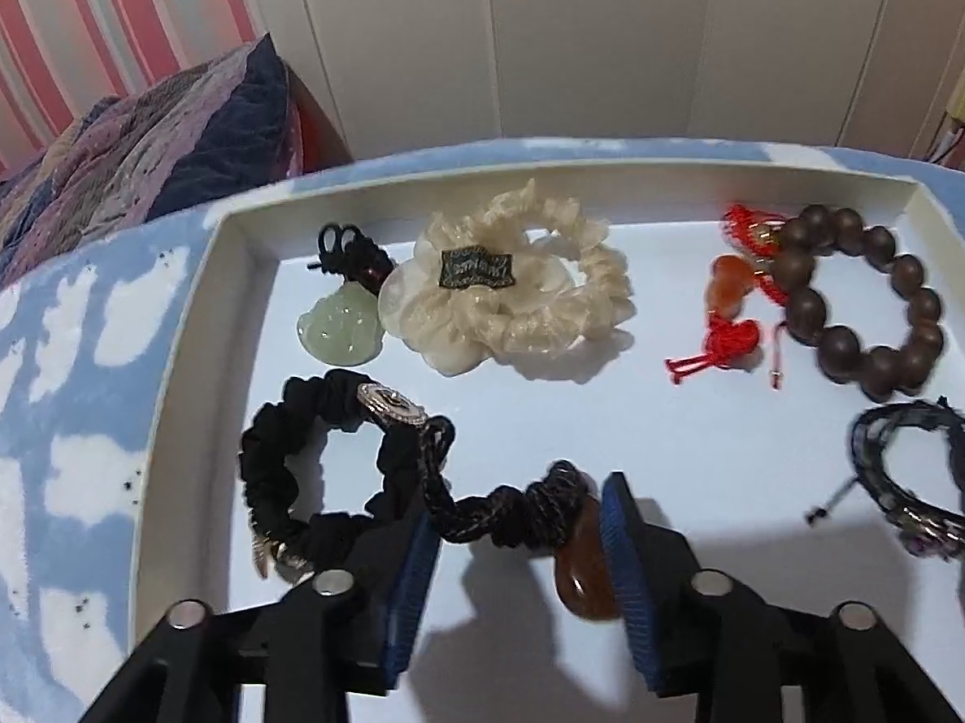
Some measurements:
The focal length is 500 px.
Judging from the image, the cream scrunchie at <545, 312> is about 8.4 cm long.
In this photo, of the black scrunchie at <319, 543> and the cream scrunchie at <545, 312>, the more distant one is the cream scrunchie.
